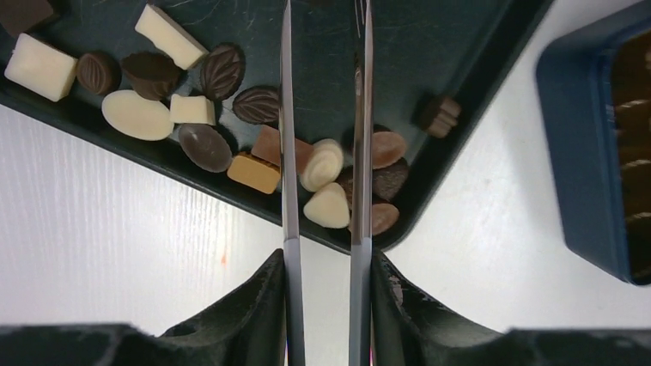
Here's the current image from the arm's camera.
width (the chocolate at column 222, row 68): 2.5 cm
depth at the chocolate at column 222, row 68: 21.8 cm
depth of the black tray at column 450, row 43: 24.6 cm
